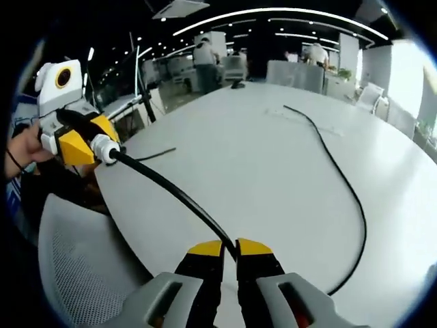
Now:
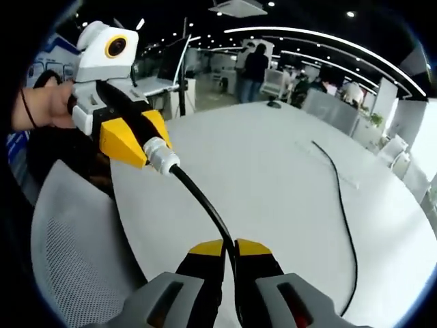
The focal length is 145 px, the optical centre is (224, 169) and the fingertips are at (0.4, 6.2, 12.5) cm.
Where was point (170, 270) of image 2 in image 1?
[169, 270]
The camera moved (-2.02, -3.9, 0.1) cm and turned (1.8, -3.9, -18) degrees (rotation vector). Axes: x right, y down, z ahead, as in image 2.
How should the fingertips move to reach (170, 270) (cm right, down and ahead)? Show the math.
Same point in image 1: (169, 270)
Lens distortion: too large to triangulate
Depth ~ 17.9 cm
Right of the camera ~ -8.8 cm
Down from the camera ~ 16.2 cm
From the fingertips = (right, down, depth) - fingertips = (-8.8, 16.2, 17.9) - (0.4, 6.2, 12.5) = (-9.2, 10.0, 5.4) cm
Is that point where the fingertips would close? no
